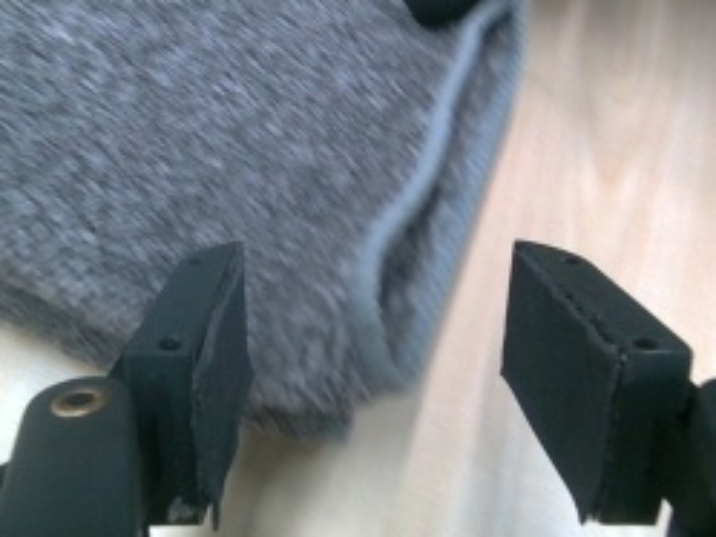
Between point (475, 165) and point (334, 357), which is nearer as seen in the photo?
point (334, 357)

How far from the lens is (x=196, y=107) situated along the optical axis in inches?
6.05

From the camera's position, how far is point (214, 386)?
8.0 centimetres

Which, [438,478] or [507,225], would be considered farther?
[507,225]

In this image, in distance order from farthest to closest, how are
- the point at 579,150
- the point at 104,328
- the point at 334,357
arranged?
the point at 579,150 > the point at 334,357 > the point at 104,328

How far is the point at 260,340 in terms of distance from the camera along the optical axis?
4.57 inches

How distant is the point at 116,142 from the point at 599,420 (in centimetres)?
11.7

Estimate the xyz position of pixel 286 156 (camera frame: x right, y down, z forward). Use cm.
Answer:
(-1.8, -2.8, 15.6)

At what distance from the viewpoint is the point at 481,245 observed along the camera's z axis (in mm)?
172

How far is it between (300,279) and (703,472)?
8.8cm

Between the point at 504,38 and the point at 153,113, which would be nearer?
the point at 153,113

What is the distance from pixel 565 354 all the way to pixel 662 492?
0.019 metres

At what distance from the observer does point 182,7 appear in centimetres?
16.4

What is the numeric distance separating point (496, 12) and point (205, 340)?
0.555ft

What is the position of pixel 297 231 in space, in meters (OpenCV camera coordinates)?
(-0.015, -0.009, 0.148)

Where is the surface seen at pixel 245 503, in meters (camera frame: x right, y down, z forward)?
(-0.023, 0.048, 0.125)

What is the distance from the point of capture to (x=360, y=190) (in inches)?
6.28

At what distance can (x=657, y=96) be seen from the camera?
223mm

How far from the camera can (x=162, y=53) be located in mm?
156

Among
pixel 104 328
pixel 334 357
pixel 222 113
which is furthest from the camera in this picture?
pixel 222 113

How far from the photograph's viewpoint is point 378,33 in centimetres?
18.4

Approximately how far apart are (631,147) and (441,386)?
0.112 metres

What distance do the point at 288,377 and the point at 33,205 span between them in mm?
67
